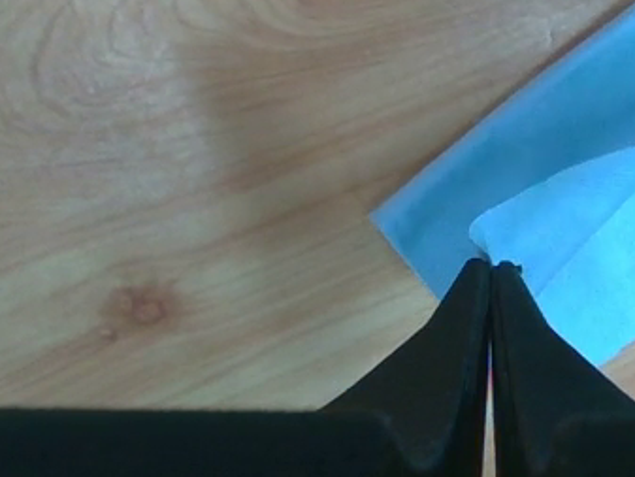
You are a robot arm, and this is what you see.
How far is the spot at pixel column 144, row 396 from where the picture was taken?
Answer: Close to 18.9 cm.
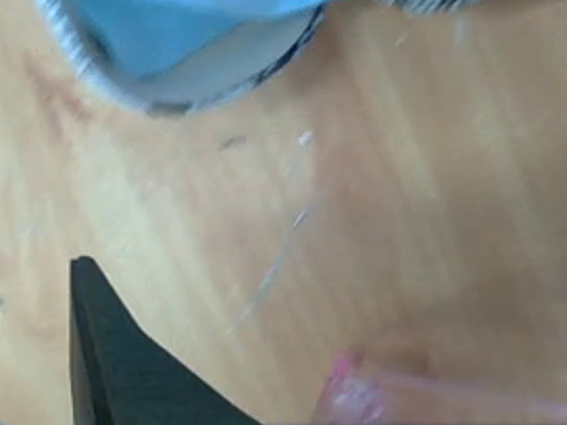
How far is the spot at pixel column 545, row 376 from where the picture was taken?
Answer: Close to 22.5 cm.
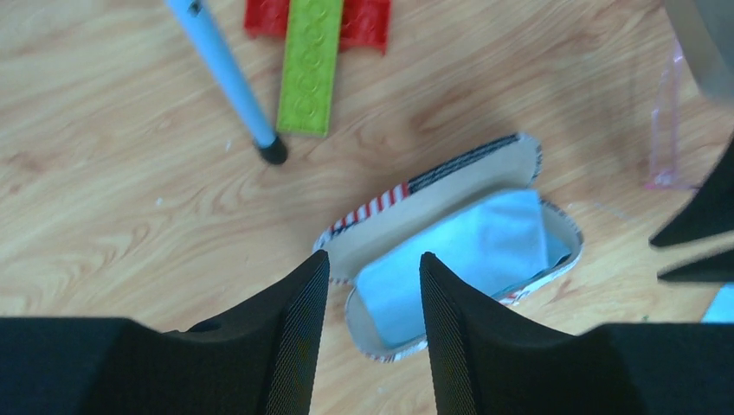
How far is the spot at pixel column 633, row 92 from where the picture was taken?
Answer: Close to 27.3 cm.
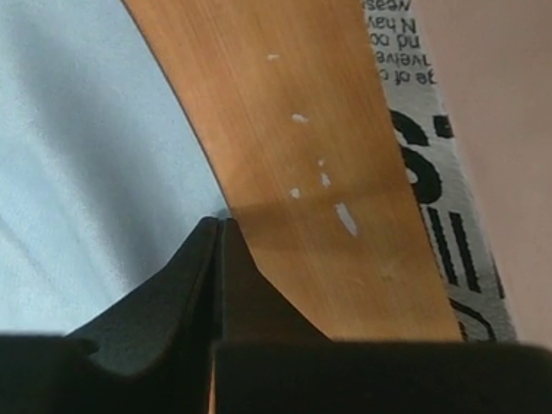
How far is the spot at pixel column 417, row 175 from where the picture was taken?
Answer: Close to 9.4 cm.
